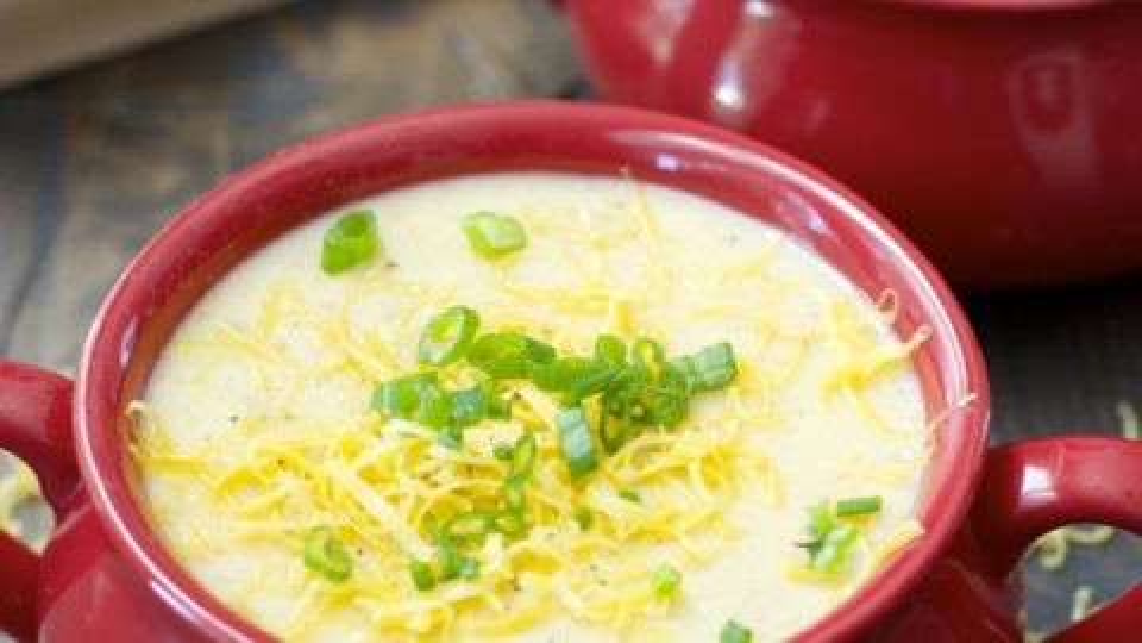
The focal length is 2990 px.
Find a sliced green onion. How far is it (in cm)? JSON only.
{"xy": [507, 356], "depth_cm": 39.4}
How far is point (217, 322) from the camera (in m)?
0.41
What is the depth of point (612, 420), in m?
0.39
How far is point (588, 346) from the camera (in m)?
0.41
